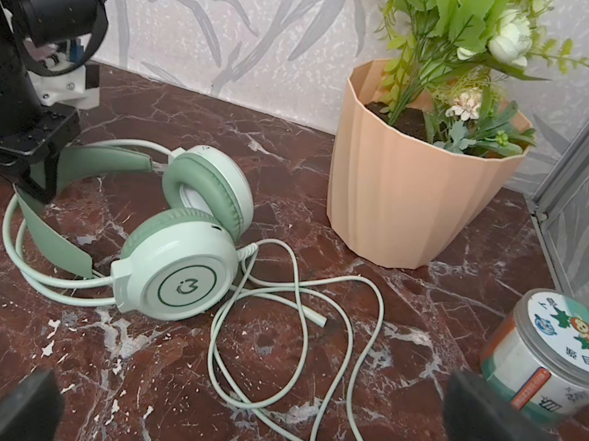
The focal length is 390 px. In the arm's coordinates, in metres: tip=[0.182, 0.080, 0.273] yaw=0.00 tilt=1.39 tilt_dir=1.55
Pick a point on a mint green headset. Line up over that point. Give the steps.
Mint green headset: pixel (177, 287)
Going straight down, the gripper lands: below the picture
Offset right in the picture ≈ -0.035 m
Offset up in the picture ≈ 0.172 m
Picture right, in the arm's axes = (cos(yaw), sin(yaw)) = (cos(0.00), sin(0.00)) = (1.000, 0.000)
Picture up, in the arm's axes = (-sin(yaw), cos(yaw)) = (0.000, 1.000)
Move = offset right × picture right + offset up × picture up = -0.035 × (1.000, 0.000) + 0.172 × (0.000, 1.000) = (-0.035, 0.172) m
Goal = tip + move = (0.182, 0.080) + (-0.035, 0.172) = (0.147, 0.252) m
Distance to move = √((-0.035)² + 0.172²) = 0.176 m
Already lined up (within 0.02 m)? 0.176 ≥ 0.02, so no
